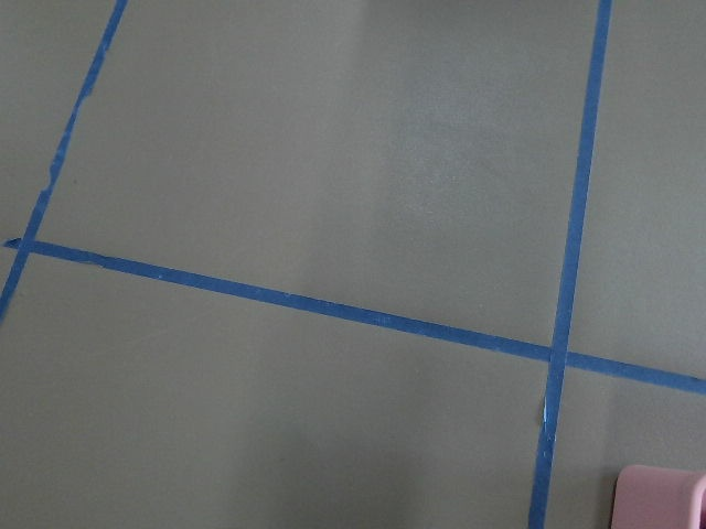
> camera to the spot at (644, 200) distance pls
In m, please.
0.368 m
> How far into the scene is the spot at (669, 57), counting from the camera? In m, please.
0.394 m
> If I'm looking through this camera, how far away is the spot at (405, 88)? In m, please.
0.404 m
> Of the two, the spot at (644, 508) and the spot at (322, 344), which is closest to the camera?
the spot at (644, 508)
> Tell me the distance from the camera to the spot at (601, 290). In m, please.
0.355 m
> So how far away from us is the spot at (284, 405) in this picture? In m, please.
0.352 m
